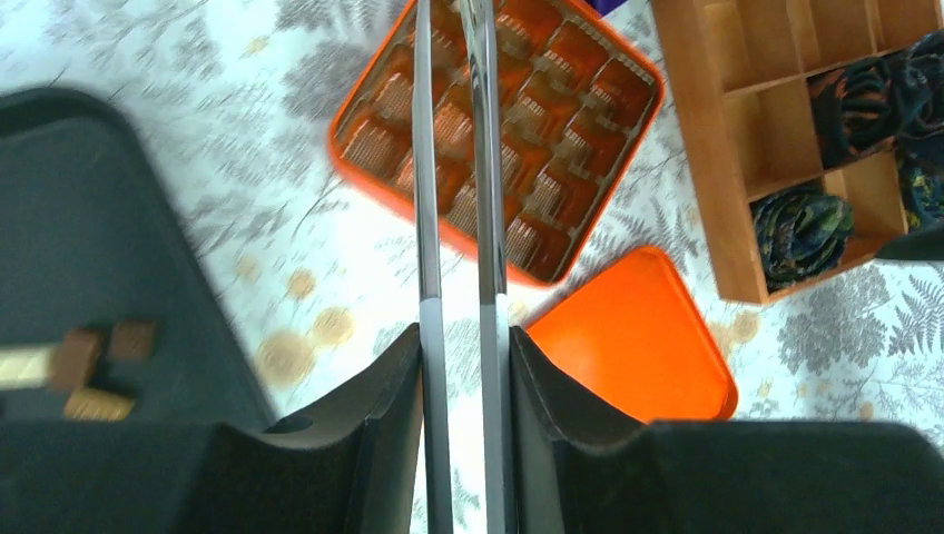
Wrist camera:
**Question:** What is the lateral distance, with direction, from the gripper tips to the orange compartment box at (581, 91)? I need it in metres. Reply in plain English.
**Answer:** In the left-right direction, the orange compartment box at (581, 91) is displaced from the claw by 0.078 metres to the right.

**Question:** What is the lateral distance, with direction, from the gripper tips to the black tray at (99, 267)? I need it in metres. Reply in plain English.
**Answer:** In the left-right direction, the black tray at (99, 267) is displaced from the claw by 0.238 metres to the left.

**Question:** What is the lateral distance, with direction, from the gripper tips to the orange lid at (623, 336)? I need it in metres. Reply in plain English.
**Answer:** In the left-right direction, the orange lid at (623, 336) is displaced from the claw by 0.129 metres to the right.

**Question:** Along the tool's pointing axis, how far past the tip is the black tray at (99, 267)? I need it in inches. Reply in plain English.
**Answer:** Ignoring sideways offset, the black tray at (99, 267) is ahead of the fingertips along the gripper's pointing direction by 4.5 inches.

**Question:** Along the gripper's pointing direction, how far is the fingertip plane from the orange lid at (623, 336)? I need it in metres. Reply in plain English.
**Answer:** The along-axis distance from the fingertips to the orange lid at (623, 336) works out to 0.139 metres.

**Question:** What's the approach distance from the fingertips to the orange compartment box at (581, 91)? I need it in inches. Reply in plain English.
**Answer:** To be level with the orange compartment box at (581, 91), the gripper must still advance 9.3 inches.

